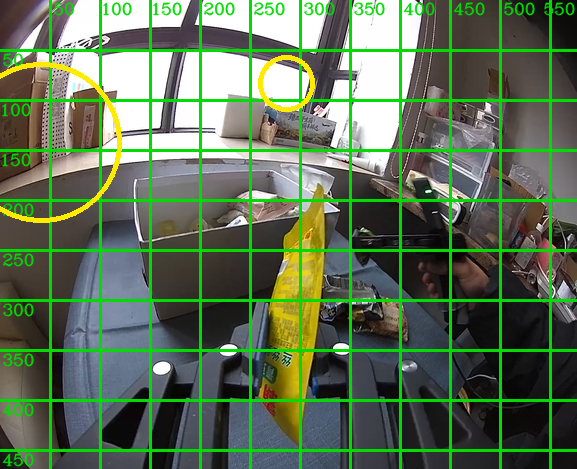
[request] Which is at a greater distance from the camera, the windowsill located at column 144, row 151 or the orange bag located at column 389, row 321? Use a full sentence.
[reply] Ranking the windowsill located at column 144, row 151 and the orange bag located at column 389, row 321 by depth, the farther comes out as the windowsill.
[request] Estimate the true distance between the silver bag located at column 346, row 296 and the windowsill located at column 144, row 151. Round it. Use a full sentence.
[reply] As the crow flies, the silver bag located at column 346, row 296 to the windowsill located at column 144, row 151 is 56 centimeters.
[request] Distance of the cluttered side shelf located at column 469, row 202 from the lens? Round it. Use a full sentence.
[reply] The cluttered side shelf located at column 469, row 202 is at a depth of 54 centimeters.
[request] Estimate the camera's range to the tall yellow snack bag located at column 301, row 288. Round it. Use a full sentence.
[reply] From where the picture was taken, the tall yellow snack bag located at column 301, row 288 is about 9 centimeters away.
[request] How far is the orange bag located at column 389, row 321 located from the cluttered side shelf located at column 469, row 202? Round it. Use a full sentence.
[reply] Between the orange bag located at column 389, row 321 and the cluttered side shelf located at column 469, row 202, the distance is 58 centimeters.
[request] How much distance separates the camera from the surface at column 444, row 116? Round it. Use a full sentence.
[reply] The distance from the camera to the surface at column 444, row 116 is 59 centimeters.
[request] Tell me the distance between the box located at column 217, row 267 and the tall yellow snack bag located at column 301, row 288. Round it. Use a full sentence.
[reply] The segment joining the box located at column 217, row 267 and the tall yellow snack bag located at column 301, row 288 has a length of 18 centimeters.
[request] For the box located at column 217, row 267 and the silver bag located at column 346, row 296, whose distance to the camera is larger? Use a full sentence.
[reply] Comparing the box located at column 217, row 267 with the silver bag located at column 346, row 296, the object at greater depth is the silver bag.
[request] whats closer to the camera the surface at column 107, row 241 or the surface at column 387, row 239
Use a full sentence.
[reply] Of the two, the surface at column 107, row 241 and the surface at column 387, row 239, the one nearest the camera is the surface at column 387, row 239.
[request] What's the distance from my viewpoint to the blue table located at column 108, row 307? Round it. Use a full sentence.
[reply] The blue table located at column 108, row 307 sits 23 centimeters from the camera.
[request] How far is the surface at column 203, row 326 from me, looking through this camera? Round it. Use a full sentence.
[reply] The z-distance from the camera to the surface at column 203, row 326 is 26 centimeters.
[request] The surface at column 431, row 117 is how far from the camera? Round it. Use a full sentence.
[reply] The camera sees the surface at column 431, row 117 at a depth of 63 centimeters.
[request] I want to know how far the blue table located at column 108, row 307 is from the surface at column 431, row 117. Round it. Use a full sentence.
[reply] A string stretched from the blue table located at column 108, row 307 to the surface at column 431, row 117 would measure 111 centimeters.
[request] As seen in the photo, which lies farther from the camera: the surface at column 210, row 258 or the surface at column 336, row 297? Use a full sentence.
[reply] In this photo, of the surface at column 210, row 258 and the surface at column 336, row 297, the more distant one is the surface at column 336, row 297.
